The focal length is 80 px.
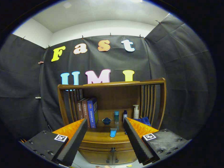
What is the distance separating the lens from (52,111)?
0.914 metres

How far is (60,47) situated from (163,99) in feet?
5.157

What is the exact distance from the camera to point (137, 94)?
68.3 centimetres

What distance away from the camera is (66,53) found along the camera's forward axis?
99.7 cm

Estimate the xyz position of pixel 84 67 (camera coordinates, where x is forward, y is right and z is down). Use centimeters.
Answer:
(99.8, -37.8, -26.8)

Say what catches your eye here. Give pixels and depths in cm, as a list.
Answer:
- blue tube (113, 133): 41.4 cm
- drawer (105, 145): 30.9 cm
- white pump bottle (136, 111): 58.2 cm
- little dark bowl (106, 121): 55.6 cm
- small blue-capped bottle (125, 115): 57.2 cm
- blue cloth (144, 121): 45.8 cm

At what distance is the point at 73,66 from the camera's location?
990 mm

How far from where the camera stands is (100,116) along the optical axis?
2.200 ft

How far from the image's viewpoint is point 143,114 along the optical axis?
593mm

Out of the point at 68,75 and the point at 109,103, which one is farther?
the point at 68,75

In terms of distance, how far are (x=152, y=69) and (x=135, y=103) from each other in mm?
692

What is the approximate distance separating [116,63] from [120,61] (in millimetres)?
72

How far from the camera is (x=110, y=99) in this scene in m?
0.684

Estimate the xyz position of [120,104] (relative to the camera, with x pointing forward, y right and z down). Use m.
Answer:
(0.678, 0.081, 0.209)

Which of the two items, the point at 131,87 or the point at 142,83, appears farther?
the point at 131,87

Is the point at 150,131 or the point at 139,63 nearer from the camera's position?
the point at 150,131

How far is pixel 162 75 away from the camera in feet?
3.049

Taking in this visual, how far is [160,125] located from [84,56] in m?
1.205
